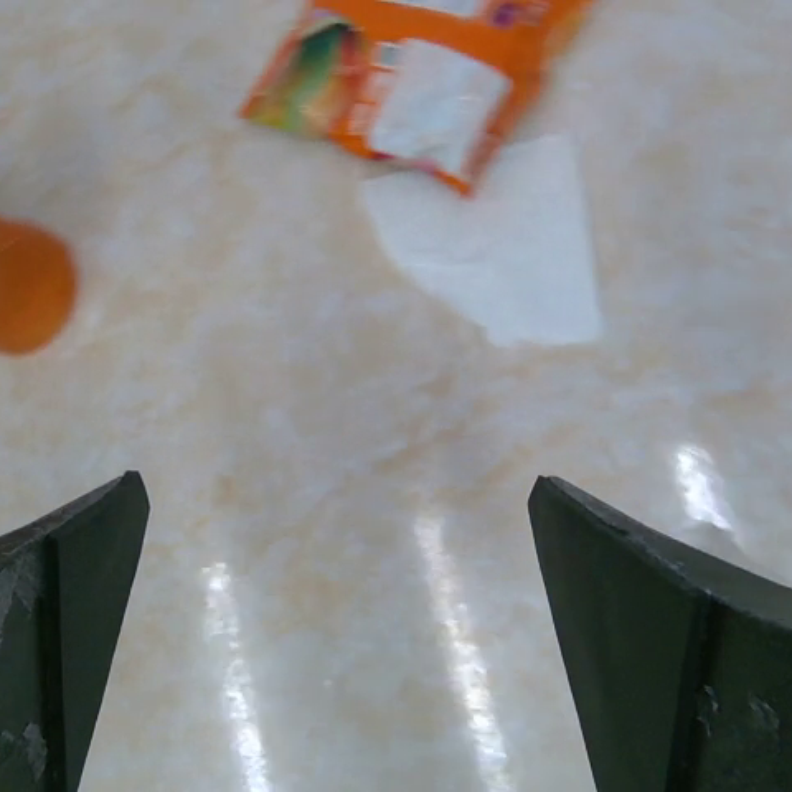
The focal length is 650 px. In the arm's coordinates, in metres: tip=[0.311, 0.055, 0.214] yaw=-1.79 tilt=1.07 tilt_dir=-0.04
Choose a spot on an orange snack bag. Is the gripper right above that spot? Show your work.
Orange snack bag: at (418, 83)
Going straight down, the gripper lands at: (464, 500)
Gap right in the image ≈ -0.011 m
Gap up in the image ≈ 0.214 m
Image right, in the arm's axes = (cos(yaw), sin(yaw)) = (cos(-1.79), sin(-1.79)) = (-0.217, -0.976)
Image up, in the arm's axes = (-sin(yaw), cos(yaw)) = (0.976, -0.217)
Move = gap right × image right + gap up × image up = -0.011 × (-0.217, -0.976) + 0.214 × (0.976, -0.217) = (0.211, -0.036) m
Target = tip + move = (0.311, 0.055) + (0.211, -0.036) = (0.522, 0.019) m
Distance to move = √(0.211² + (-0.036)²) = 0.214 m
Lined up (within 0.02 m)? 0.214 ≥ 0.02, so no
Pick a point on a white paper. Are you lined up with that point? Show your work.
White paper: at (507, 254)
Going straight down, the gripper lands at: (464, 500)
Gap right in the image ≈ 0.028 m
Gap up in the image ≈ 0.128 m
Image right, in the arm's axes = (cos(yaw), sin(yaw)) = (cos(-1.79), sin(-1.79)) = (-0.217, -0.976)
Image up, in the arm's axes = (-sin(yaw), cos(yaw)) = (0.976, -0.217)
Move = gap right × image right + gap up × image up = 0.028 × (-0.217, -0.976) + 0.128 × (0.976, -0.217) = (0.119, -0.055) m
Target = tip + move = (0.311, 0.055) + (0.119, -0.055) = (0.430, 0.000) m
Distance to move = √(0.119² + (-0.055)²) = 0.131 m
Lined up (within 0.02 m)? 0.131 ≥ 0.02, so no
